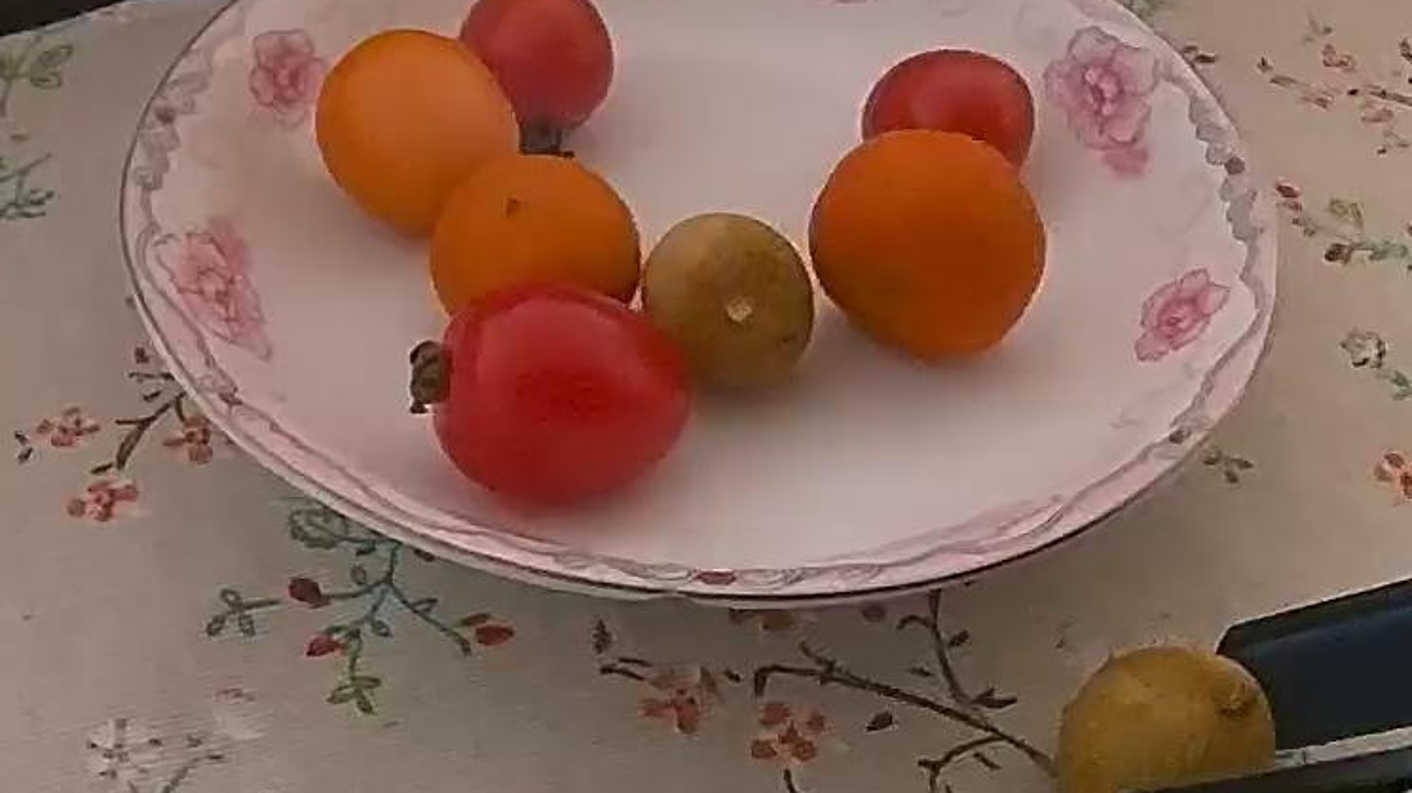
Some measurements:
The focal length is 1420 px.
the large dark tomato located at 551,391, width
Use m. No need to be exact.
0.03m wide.

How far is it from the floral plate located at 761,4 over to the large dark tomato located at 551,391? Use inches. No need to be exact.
It comes to 5in.

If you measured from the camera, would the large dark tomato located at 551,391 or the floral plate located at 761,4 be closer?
The large dark tomato sits closer.

